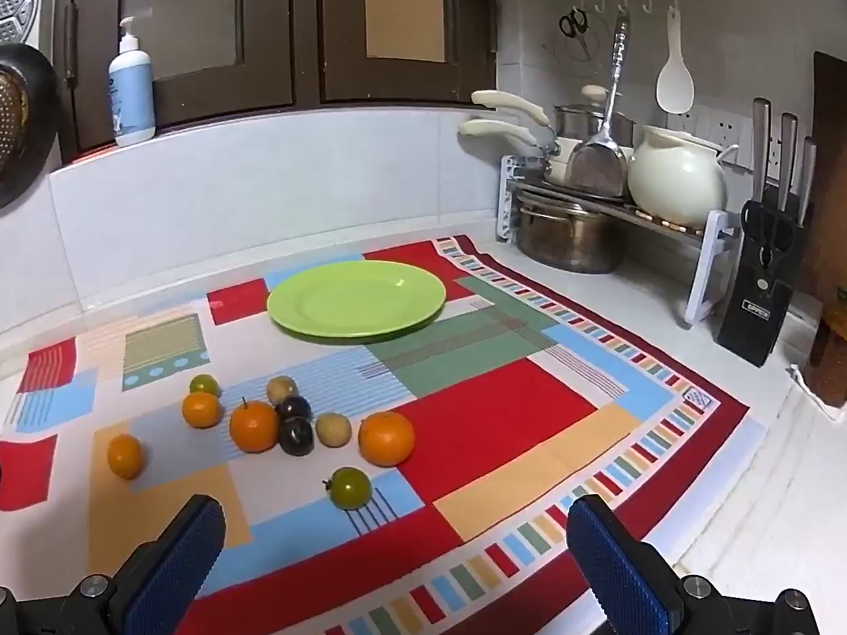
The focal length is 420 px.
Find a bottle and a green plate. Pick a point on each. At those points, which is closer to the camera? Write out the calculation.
Bottle: at (129, 72), depth ≈ 32.5 cm
Green plate: at (354, 297), depth ≈ 51.1 cm
Depths: 32.5 < 51.1
Closer to the camera: bottle
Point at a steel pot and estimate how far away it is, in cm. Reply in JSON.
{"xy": [567, 236], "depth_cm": 57.6}
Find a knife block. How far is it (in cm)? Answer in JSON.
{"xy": [747, 325], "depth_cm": 38.1}
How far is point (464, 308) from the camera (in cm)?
49.3
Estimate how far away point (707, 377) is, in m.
0.368
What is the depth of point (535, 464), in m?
0.286
